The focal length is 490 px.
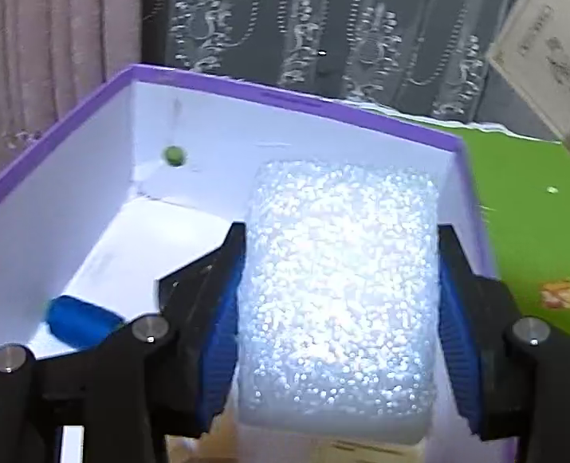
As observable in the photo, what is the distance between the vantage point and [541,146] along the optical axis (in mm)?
560

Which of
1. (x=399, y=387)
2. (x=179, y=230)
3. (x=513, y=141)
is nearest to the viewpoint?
(x=399, y=387)

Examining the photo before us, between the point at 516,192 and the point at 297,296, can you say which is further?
the point at 516,192

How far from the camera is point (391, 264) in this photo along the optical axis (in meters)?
0.108

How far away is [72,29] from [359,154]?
753 millimetres

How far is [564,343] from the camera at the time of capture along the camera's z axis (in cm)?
7.2

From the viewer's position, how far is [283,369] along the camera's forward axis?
10.2cm

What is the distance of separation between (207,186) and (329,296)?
28.3 centimetres

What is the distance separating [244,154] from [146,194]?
9.5 centimetres

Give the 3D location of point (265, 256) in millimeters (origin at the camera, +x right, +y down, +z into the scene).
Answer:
(-5, 6, 111)

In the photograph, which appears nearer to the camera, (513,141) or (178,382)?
(178,382)

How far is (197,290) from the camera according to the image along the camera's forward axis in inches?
3.80

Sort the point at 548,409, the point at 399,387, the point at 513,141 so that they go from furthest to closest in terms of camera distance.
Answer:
the point at 513,141 → the point at 399,387 → the point at 548,409

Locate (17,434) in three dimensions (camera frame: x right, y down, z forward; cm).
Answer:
(-4.0, 3.2, 6.1)

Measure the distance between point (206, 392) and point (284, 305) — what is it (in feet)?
0.107

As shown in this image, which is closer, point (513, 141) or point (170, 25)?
point (513, 141)

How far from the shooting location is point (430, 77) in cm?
91.2

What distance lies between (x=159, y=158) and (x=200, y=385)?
317mm

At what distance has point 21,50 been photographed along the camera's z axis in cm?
85.4

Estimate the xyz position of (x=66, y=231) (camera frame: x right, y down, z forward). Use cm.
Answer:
(-14.2, 0.6, 29.9)

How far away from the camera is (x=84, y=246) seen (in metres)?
0.324

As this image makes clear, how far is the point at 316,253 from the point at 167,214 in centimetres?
28.9

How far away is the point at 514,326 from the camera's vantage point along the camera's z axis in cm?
7.7
